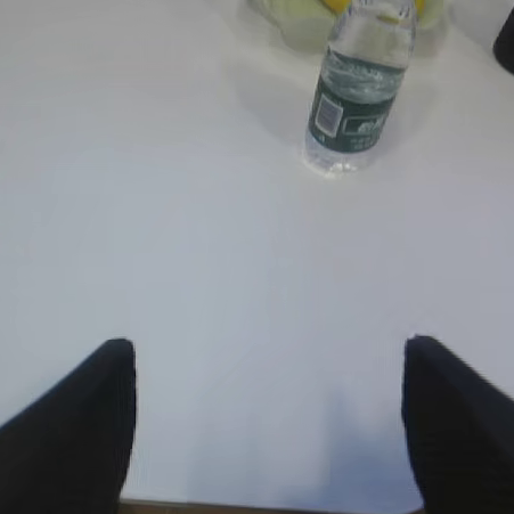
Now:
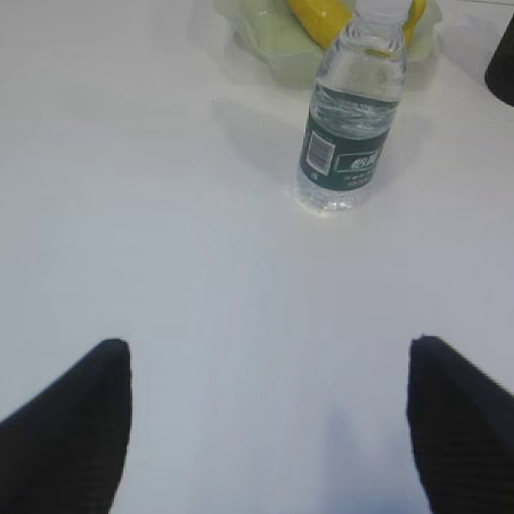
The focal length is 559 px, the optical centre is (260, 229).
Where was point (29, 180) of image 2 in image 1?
[48, 133]
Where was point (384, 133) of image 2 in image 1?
[391, 98]
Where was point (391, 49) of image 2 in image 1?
[402, 16]
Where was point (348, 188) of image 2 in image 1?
[354, 151]
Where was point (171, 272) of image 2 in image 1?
[183, 225]
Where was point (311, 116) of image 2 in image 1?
[322, 80]
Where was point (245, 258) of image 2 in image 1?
[253, 214]
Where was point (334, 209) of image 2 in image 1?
[340, 170]
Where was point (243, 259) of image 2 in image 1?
[251, 215]
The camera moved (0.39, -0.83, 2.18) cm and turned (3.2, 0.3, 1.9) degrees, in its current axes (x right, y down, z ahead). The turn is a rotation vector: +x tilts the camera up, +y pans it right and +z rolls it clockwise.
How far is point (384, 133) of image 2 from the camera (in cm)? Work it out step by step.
In image 1: (391, 98)
Lens distortion: small
With the camera's turn undone = (391, 98) rotated by (-3.2, -0.3, -1.9) degrees = (383, 127)
Shift in y = 127 - 133 = -6 px, too small to triangulate
Depth ≈ 39.8 cm
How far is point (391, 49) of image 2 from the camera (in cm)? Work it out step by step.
In image 1: (402, 16)
Lens distortion: small
With the camera's turn undone = (402, 16) rotated by (-3.2, -0.3, -1.9) degrees = (390, 47)
Shift in y = 47 - 49 = -2 px, too small to triangulate
Depth ≈ 34.8 cm
